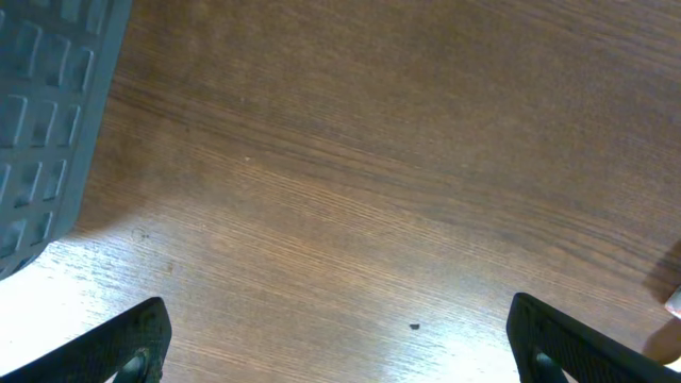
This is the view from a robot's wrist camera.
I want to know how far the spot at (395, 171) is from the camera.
11.0 in
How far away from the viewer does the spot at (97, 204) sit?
10.9 in
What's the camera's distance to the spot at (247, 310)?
11.4 in
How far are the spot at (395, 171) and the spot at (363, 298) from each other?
4.3 in
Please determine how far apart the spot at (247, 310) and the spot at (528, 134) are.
10.8 in
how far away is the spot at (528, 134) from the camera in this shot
11.0 in
